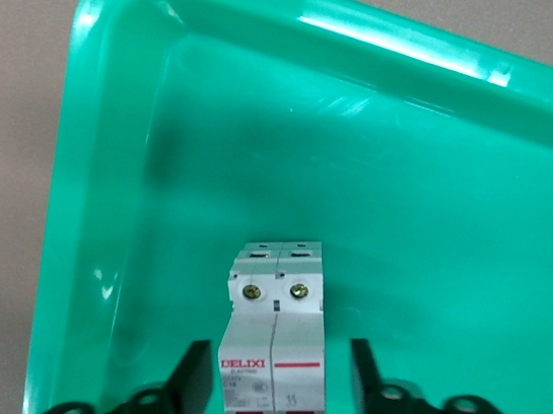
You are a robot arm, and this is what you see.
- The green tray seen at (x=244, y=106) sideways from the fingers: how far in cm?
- 1.6 cm left
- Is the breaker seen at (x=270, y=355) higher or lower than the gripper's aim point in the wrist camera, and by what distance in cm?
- 1.6 cm up
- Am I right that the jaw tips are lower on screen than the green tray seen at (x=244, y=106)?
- yes
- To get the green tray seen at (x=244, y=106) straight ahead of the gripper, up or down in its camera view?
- up
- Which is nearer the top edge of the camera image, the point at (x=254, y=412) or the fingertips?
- the fingertips
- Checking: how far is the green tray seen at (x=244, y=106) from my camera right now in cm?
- approximately 17.1 cm
